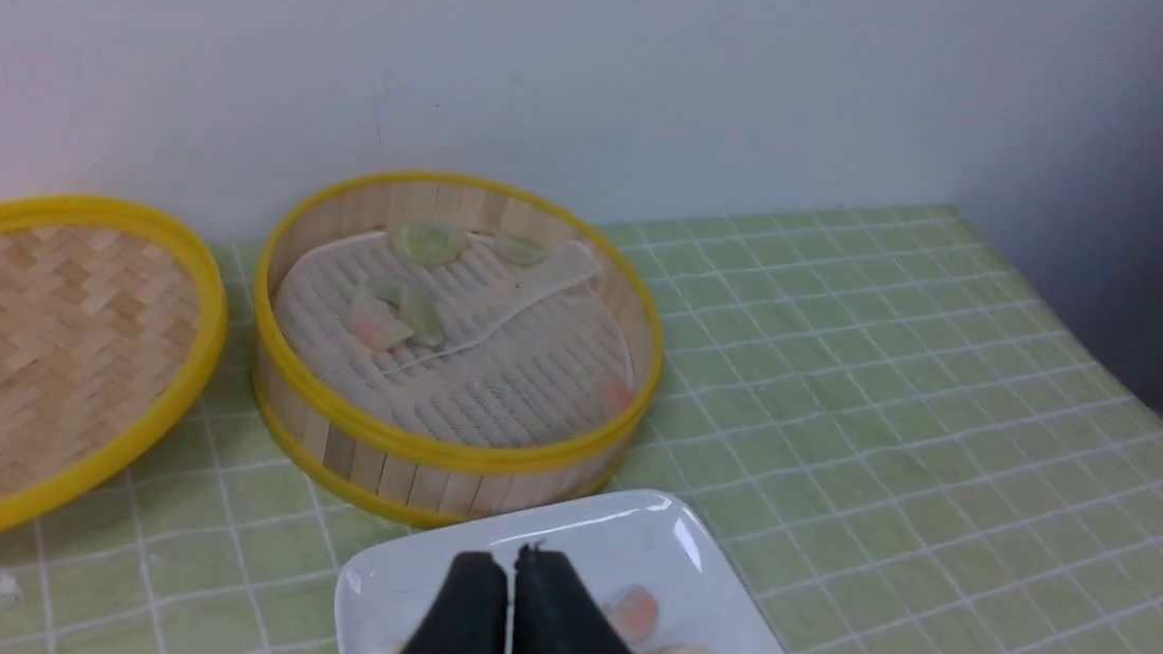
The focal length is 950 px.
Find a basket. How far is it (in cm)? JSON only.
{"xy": [422, 479], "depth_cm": 51.9}
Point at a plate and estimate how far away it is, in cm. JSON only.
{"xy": [632, 537], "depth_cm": 56.6}
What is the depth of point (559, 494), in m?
0.56
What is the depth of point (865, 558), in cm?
61.2
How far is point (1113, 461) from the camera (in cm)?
73.7
